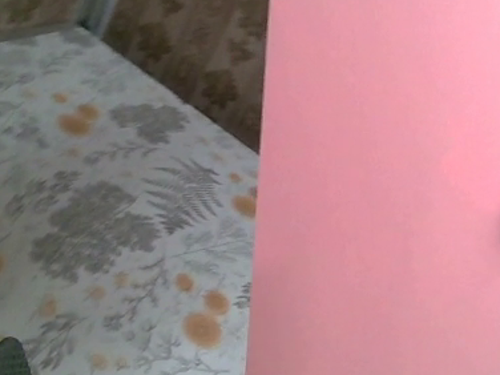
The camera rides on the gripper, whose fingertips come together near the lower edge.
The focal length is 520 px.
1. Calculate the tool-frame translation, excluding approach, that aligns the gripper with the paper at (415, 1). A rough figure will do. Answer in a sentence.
Shift 1 in to the right and 2 in up.
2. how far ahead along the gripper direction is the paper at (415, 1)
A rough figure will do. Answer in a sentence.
It's 3 in.
